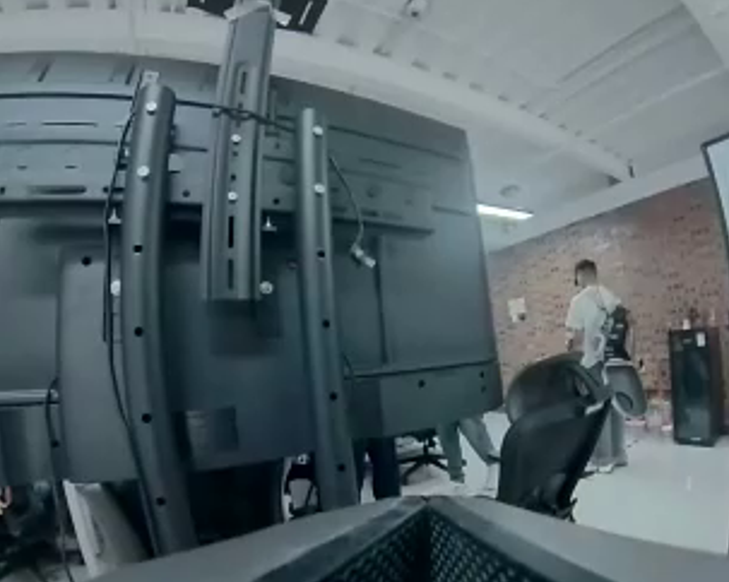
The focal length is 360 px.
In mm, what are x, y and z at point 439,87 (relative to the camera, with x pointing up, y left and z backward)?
(1419, -470, -2328)

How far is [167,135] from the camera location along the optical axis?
42.1 centimetres

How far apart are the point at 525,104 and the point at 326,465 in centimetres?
306.7

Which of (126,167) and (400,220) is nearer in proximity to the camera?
(126,167)

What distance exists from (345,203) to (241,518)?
80.7cm

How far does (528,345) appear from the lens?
4.020 m

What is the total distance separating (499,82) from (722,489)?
10.632 feet

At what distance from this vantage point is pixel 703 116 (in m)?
2.211

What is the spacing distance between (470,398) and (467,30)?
2.241 m

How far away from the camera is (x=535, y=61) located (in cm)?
210.0

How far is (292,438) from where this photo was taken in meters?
0.483

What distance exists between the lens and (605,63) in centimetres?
198.7

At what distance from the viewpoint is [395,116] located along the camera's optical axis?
0.752m

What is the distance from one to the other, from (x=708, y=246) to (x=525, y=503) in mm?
3341

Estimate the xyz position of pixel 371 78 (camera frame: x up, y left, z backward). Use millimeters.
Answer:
(1337, -8, -2147)

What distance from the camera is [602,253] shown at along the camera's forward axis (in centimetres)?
337.3

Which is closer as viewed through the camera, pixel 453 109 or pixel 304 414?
pixel 304 414

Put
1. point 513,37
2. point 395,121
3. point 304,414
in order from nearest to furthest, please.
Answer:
point 304,414 → point 395,121 → point 513,37

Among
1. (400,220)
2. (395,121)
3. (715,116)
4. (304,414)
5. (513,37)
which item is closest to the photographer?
(304,414)

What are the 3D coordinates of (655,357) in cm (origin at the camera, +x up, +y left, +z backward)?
(-60.0, -277.3, -273.9)

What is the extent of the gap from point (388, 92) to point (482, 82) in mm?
715

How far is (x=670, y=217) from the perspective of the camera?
9.097ft

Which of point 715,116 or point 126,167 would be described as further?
point 715,116
